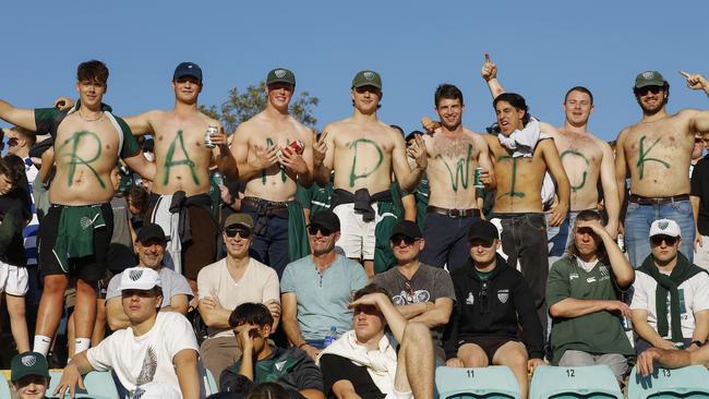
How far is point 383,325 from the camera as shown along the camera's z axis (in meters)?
8.85

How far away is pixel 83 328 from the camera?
33.1 ft

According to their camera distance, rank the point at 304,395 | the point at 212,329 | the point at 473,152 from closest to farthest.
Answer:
the point at 304,395 < the point at 212,329 < the point at 473,152

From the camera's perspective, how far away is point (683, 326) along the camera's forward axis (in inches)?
380

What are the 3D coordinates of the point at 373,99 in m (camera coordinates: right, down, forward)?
(0.18, -0.94, 11.79)

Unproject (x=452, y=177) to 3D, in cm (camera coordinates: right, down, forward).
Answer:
(91, -21, 1158)

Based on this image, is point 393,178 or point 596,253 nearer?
point 596,253

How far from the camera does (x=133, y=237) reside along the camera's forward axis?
11.8 m

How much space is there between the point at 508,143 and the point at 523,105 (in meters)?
0.38

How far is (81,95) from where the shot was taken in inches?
413

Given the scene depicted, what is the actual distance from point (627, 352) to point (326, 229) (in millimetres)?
2584

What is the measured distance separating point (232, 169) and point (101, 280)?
1.52m

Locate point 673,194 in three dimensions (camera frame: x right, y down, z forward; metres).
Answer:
(2.89, -0.04, 11.29)

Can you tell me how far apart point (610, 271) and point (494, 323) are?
1014 mm

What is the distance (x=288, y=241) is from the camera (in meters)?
11.1

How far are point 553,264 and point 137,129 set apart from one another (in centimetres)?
390

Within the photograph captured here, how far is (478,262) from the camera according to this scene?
9.84m

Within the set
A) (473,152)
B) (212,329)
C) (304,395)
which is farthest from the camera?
(473,152)

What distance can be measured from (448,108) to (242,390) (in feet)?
14.5

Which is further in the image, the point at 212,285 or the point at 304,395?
the point at 212,285

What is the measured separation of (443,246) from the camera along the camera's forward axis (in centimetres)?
1128

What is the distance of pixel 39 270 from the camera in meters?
10.4

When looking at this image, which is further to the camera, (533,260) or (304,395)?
(533,260)
